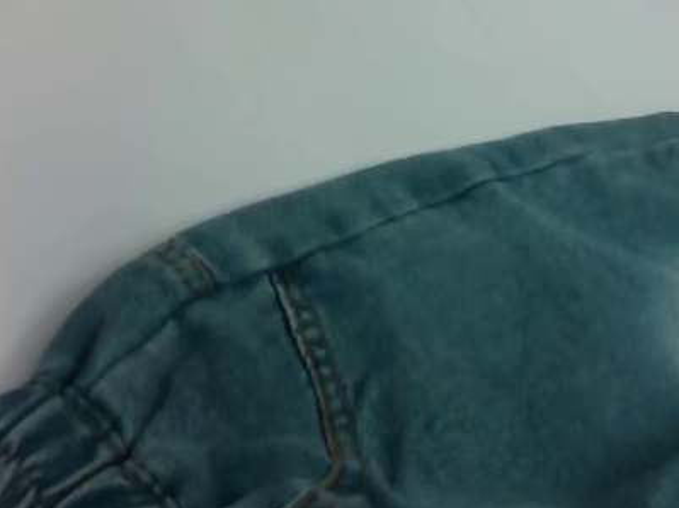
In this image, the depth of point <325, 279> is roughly 31.9 cm.
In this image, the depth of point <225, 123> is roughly 34.9 cm.
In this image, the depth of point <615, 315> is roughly 37.2 cm.
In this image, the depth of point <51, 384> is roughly 25.2 cm.
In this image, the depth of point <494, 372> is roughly 32.9 cm.
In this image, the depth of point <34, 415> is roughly 24.3 cm.
